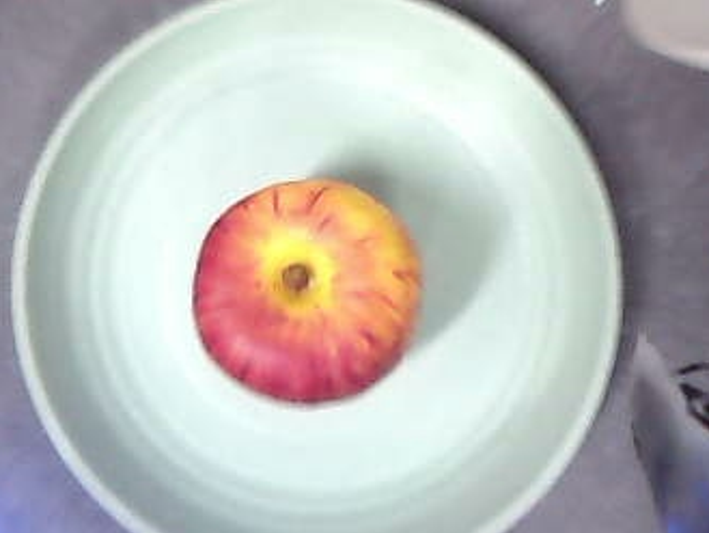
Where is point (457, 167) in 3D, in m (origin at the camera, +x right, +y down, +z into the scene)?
(0.036, -0.034, 0.337)

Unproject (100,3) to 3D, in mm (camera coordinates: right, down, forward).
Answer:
(-92, -95, 342)

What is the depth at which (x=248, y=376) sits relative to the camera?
28.0 cm

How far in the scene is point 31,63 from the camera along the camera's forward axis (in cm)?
34.3

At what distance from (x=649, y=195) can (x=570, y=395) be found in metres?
0.076

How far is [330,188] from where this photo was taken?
0.930ft

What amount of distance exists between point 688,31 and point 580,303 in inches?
4.06

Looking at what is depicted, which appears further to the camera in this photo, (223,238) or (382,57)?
(382,57)

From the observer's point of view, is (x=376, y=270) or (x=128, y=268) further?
(x=128, y=268)

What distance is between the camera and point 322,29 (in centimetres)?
32.5

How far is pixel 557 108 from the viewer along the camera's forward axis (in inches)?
12.42

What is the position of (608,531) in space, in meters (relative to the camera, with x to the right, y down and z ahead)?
(0.086, 0.090, 0.344)

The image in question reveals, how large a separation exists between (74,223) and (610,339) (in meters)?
0.181

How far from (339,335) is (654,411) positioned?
14.9 centimetres

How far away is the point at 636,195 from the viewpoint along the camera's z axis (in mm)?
341

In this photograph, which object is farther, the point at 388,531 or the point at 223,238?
the point at 388,531

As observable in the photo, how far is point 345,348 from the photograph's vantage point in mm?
274

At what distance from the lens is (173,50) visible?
319mm

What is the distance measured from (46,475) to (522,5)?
0.776 ft

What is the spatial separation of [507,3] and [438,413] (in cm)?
14.5

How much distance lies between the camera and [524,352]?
334mm

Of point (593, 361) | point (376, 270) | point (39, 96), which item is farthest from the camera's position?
point (39, 96)

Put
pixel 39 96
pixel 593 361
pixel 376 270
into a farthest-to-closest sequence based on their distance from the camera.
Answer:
pixel 39 96
pixel 593 361
pixel 376 270
